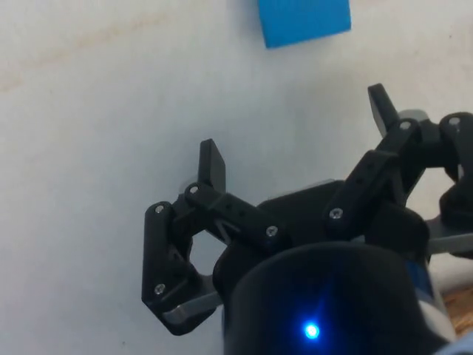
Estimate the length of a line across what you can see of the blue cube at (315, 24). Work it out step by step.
Actual size: about 4.9 cm
Endpoints: (261, 24), (350, 24)
Size in the image = 350 - 261 = 89 px
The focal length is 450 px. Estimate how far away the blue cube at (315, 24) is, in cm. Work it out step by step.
Depth = focal length * actual size / size in the image = 450 * 4.9 / 89 = 24.8 cm
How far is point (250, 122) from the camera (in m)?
0.335
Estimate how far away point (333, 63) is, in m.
0.312
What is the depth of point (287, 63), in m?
0.312
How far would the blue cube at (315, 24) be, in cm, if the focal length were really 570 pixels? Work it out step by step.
Depth = focal length * actual size / size in the image = 570 * 4.9 / 89 = 31.4 cm
